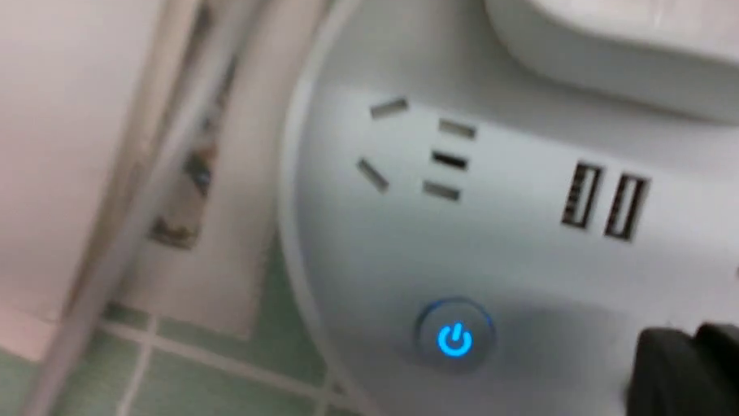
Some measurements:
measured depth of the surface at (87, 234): 0.154m
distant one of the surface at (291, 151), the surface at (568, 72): the surface at (291, 151)
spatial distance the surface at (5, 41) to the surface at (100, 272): 0.050m
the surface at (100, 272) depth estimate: 0.156m
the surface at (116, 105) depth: 0.151m
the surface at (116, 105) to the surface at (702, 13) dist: 0.117m
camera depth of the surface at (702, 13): 0.141m
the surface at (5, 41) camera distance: 0.153m
